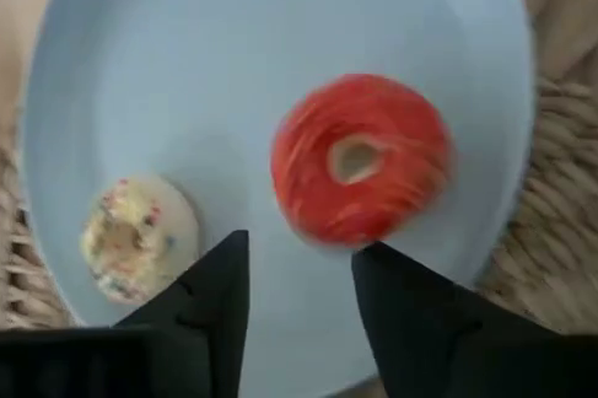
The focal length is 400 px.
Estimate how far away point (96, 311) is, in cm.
15.8
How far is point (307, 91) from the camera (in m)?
0.137
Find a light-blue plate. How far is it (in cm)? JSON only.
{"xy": [241, 55], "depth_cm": 14.9}
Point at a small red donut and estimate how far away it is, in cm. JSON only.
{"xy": [361, 157], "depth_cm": 11.3}
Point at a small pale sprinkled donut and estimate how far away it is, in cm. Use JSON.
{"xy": [135, 237], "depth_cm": 14.6}
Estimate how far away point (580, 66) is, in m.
0.106
